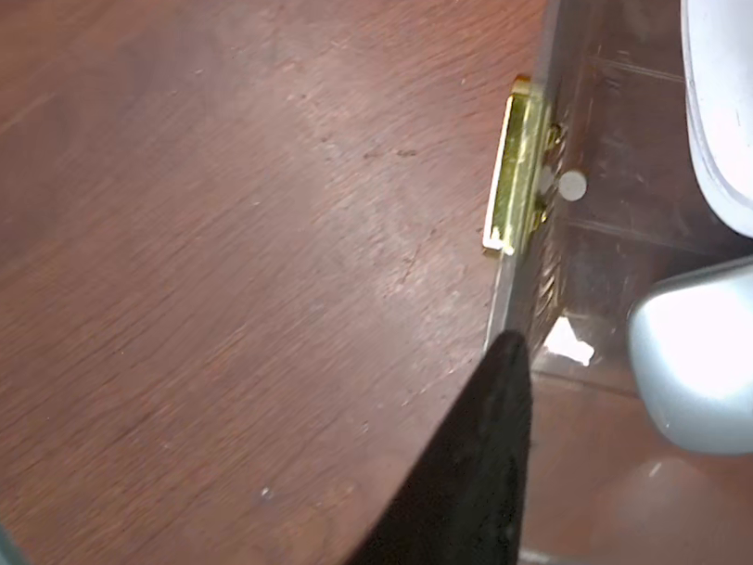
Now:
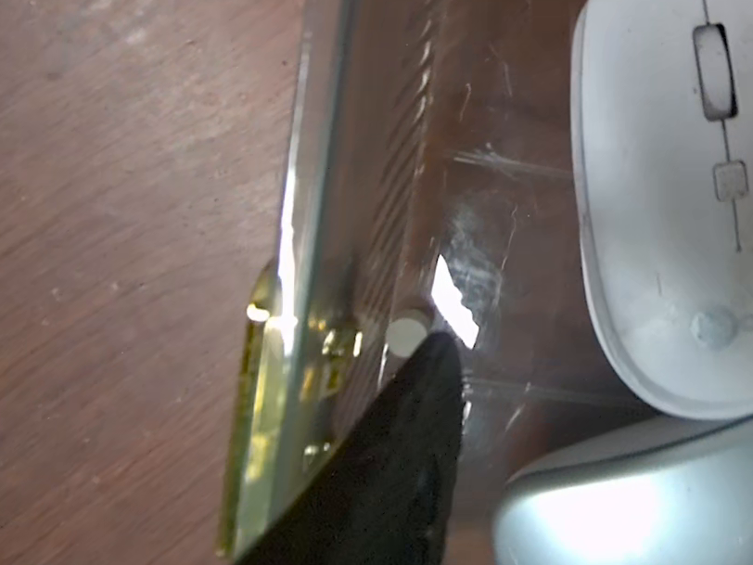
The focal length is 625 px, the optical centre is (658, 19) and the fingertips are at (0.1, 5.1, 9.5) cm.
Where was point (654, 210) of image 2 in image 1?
[734, 73]
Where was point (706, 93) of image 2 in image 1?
out of view
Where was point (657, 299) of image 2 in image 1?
[738, 130]
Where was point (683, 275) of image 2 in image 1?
out of view
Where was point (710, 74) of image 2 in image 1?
out of view
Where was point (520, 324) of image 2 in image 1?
[649, 199]
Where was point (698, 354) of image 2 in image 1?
out of view
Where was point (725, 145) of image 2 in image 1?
out of view
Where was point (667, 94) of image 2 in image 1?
[740, 0]
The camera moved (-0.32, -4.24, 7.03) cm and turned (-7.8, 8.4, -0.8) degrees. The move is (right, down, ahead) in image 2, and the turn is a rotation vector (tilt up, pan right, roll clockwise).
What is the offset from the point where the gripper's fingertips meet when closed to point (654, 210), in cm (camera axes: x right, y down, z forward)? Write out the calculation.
Match in image 1: (734, 73)
Lens distortion: small
With the camera's turn undone = (734, 73) rotated by (7.8, -8.4, 0.8) degrees = (642, -12)
Shift in y = -12 - 210 = -222 px
Pixels from centre = -12 - 19 = -31 px
Depth = (focal length * move down - pixels from centre * move ahead) / shift = (625 * (-4.24) - (-31) * 7.03) / (-222) = (-2650 - (-217.93)) / (-222) = -2432.07 / (-222) = 11.0 cm
Right of the camera ≈ -0.1 cm
Down from the camera ≈ 3.1 cm
From the fingertips = (right, down, depth) - fingertips = (-0.1, 3.1, 11.0) - (0.1, 5.1, 9.5) = (-0.2, -2.0, 1.5) cm
Between the fingers? no
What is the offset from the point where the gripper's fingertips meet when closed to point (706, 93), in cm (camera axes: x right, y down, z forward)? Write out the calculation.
Match in image 1: out of view, so can't triangulate
Depth ≈ 10.7 cm
Right of the camera = (x - centre x) * depth / focal length = (706 - 658) * 10.7 / 625 = 0.8 cm
Down from the camera = (y - centre y) * depth / focal length = (93 - 19) * 10.7 / 625 = 1.3 cm
From the fingertips = (right, down, depth) - fingertips = (0.8, 1.3, 10.7) - (0.1, 5.1, 9.5) = (0.7, -3.8, 1.2) cm
Between the fingers? no
